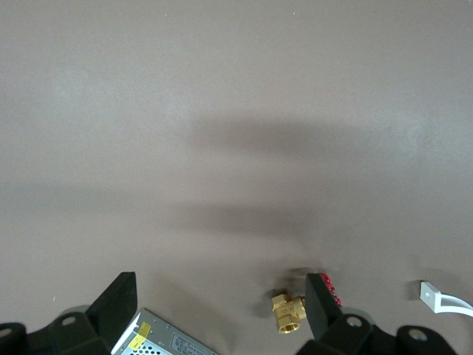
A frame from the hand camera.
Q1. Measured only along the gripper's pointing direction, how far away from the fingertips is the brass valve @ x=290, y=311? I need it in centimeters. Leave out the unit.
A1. 14.0

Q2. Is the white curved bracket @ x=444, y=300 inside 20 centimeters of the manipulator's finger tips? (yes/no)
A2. No

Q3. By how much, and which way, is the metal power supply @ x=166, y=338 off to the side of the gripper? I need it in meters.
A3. 0.071 left

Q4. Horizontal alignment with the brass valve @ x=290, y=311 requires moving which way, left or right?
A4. right

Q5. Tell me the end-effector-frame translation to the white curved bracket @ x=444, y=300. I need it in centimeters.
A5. 25.4 right; 9.5 down; 16.5 forward

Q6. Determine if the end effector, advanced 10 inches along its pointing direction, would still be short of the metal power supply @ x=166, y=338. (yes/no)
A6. No

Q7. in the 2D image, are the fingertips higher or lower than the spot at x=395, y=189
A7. Lower

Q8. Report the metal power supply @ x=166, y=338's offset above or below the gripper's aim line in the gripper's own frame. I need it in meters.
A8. 0.127 down

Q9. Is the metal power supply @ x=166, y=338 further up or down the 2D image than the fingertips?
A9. Down

